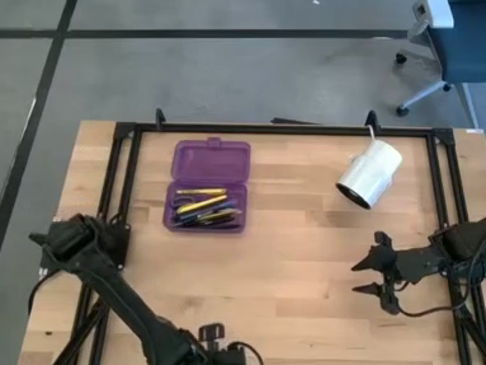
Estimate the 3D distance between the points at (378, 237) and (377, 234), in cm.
0.8
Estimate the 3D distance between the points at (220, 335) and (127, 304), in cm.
24.3
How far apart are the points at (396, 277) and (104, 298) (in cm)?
57.0
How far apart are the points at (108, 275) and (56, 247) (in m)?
0.104
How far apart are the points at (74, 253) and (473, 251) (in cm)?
72.0
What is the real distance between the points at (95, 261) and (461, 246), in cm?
65.5
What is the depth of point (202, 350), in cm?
68.0
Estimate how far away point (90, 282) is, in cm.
62.5
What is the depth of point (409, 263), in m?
0.764
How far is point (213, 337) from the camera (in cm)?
81.9
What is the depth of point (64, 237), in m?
0.660
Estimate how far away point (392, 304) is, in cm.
82.0
